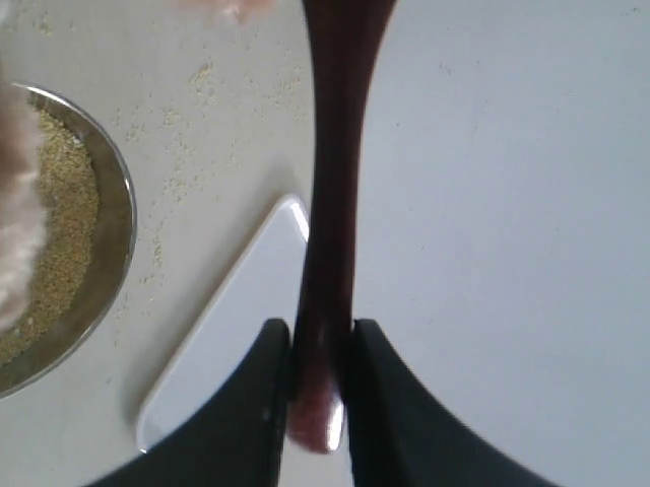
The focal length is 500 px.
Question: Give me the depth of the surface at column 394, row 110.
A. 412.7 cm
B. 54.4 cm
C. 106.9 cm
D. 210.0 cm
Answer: B. 54.4 cm

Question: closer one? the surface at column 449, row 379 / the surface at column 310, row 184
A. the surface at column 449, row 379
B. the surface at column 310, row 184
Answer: B. the surface at column 310, row 184

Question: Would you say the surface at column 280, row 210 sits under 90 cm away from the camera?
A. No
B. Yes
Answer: B. Yes

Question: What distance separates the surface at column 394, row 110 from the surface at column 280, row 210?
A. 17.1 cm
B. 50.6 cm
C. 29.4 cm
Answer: A. 17.1 cm

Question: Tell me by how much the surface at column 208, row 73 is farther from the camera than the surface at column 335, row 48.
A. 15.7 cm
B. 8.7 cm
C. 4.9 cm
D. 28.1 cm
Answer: D. 28.1 cm

